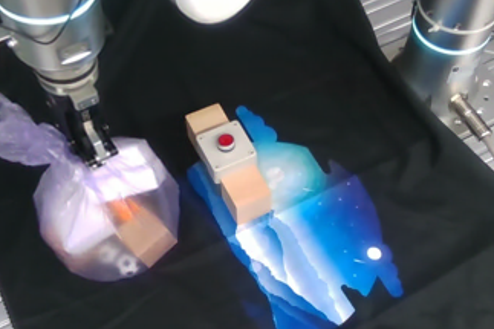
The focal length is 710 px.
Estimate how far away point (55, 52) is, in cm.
70.2
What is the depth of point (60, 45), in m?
0.694
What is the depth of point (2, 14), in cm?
69.4
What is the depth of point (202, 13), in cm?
63.3
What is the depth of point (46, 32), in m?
0.677
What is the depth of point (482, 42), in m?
1.079
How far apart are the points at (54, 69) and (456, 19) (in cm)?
59.0
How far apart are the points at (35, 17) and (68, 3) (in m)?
0.033
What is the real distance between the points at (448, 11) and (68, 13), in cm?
57.8
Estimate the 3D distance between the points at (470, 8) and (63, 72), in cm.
58.4
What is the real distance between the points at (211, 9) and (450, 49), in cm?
55.3
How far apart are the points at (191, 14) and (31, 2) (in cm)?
14.7
